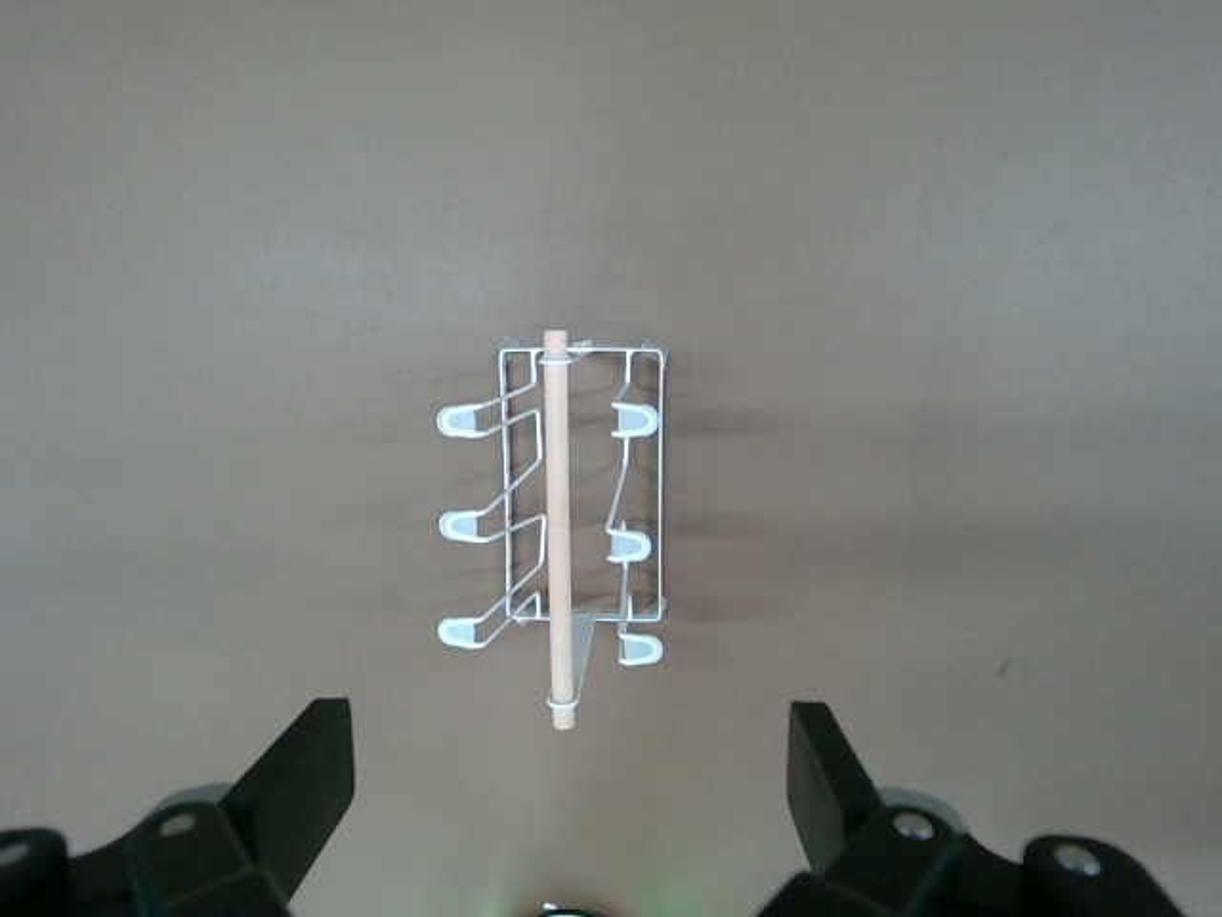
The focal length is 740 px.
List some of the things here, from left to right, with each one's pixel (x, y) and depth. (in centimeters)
wooden dowel: [556, 390], 43.2 cm
white wire rack: [636, 409], 44.8 cm

